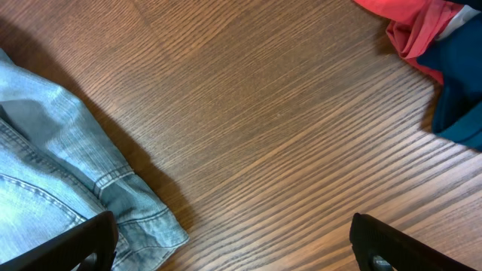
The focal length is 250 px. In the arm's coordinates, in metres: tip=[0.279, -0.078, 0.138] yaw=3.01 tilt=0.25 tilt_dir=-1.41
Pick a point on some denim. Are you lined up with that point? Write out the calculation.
Denim: pixel (69, 179)
Where the gripper would land: (250, 142)
Offset right in the picture ≈ -0.173 m
Offset up in the picture ≈ -0.034 m
Picture right, in the arm's axes = (cos(yaw), sin(yaw)) = (cos(3.01), sin(3.01)) = (-0.991, 0.131)
Picture up, in the arm's axes = (-sin(yaw), cos(yaw)) = (-0.131, -0.991)
Move = offset right × picture right + offset up × picture up = -0.173 × (-0.991, 0.131) + (-0.034) × (-0.131, -0.991) = (0.176, 0.011) m
New position = tip + move = (0.279, -0.078) + (0.176, 0.011) = (0.455, -0.067) m
Length of the move = √(0.176² + 0.011²) = 0.176 m
Lined up (within 0.02 m)? 0.176 ≥ 0.02, so no
